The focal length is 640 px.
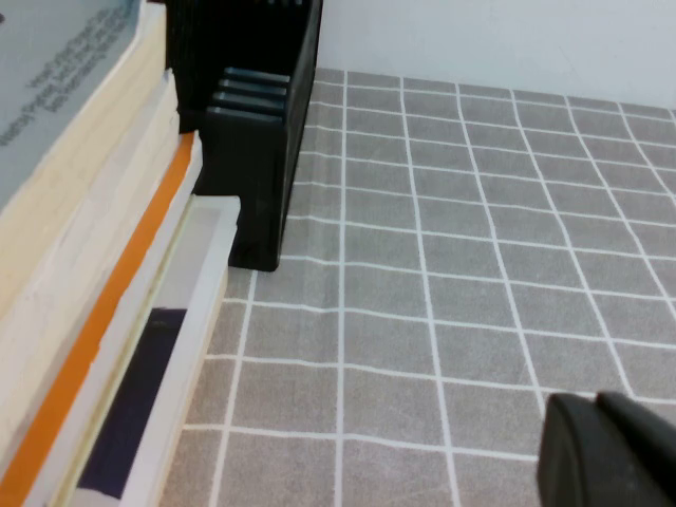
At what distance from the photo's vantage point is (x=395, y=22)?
538 mm

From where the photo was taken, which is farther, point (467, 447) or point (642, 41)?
point (642, 41)

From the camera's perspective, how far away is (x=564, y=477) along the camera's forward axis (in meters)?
0.102

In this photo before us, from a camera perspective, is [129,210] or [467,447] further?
[467,447]

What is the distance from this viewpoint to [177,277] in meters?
0.278

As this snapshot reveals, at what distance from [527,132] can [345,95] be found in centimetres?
15.0

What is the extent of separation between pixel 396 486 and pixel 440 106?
0.353 m

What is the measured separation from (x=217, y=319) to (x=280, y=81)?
27.4 cm

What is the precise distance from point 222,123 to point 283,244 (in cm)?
9.7

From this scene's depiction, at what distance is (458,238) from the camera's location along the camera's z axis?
40.2cm

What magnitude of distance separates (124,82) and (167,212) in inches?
2.28

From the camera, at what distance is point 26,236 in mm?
160

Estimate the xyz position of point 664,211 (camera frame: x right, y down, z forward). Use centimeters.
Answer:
(23.5, -4.0, 46.1)

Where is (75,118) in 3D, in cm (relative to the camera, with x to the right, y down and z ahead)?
(-7.1, -4.1, 17.6)

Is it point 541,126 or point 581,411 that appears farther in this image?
point 541,126

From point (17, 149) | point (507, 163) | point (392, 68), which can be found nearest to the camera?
point (17, 149)

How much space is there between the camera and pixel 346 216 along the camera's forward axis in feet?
1.322

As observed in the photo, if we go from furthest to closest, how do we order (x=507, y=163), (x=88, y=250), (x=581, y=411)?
(x=507, y=163)
(x=88, y=250)
(x=581, y=411)

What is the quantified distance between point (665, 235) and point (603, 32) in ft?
0.689

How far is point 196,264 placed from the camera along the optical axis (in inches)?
11.31

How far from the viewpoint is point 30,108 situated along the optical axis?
0.174 metres

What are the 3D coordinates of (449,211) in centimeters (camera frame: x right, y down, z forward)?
(7.5, -3.7, 42.2)

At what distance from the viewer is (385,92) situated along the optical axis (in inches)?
21.11
